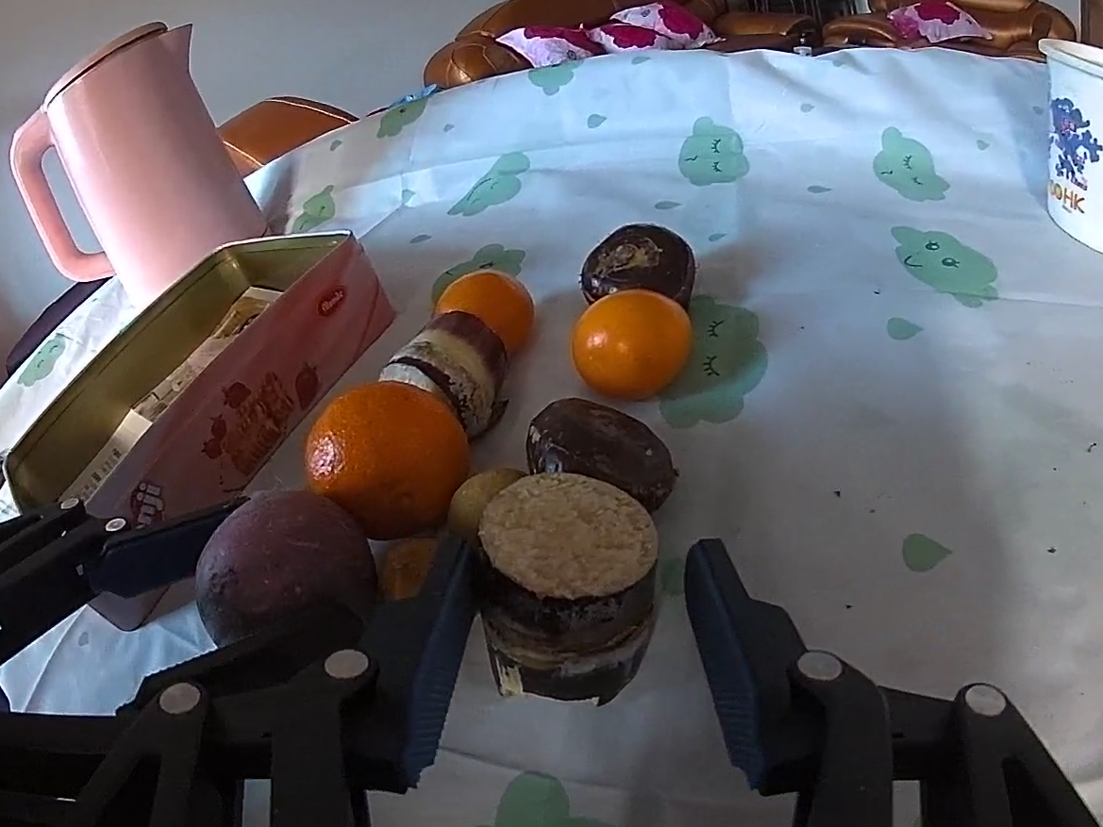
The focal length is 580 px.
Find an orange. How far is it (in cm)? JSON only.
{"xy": [630, 344], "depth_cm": 17.8}
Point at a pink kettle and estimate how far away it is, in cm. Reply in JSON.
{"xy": [158, 190], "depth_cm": 32.5}
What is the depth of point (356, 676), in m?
0.07
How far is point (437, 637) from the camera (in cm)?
8.6
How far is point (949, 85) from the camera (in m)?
0.27
